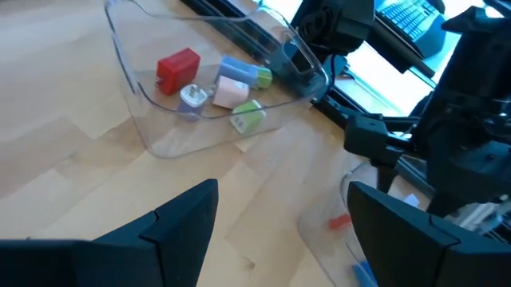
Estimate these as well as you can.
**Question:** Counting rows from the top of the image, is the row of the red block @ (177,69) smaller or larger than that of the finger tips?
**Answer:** smaller

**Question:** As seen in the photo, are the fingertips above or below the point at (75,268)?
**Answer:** above

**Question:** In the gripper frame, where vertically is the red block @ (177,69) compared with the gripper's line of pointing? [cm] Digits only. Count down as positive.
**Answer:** -3.4

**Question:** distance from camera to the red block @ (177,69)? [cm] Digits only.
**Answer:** 34.1

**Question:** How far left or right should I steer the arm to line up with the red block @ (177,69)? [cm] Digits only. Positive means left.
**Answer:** 11.7

